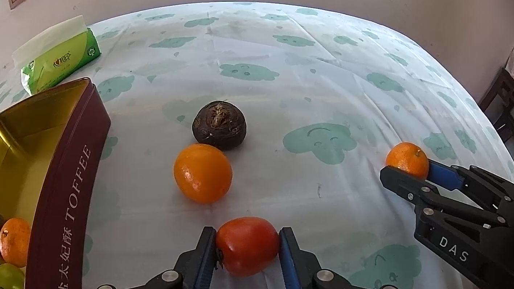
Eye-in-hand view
Edge to edge, the small red tomato-like fruit spans 1.2 inches.
The gold-lined toffee tin is at a depth of 4.3 inches.
Looking through the camera, the cloud-printed cloth is about 9.3 inches away.
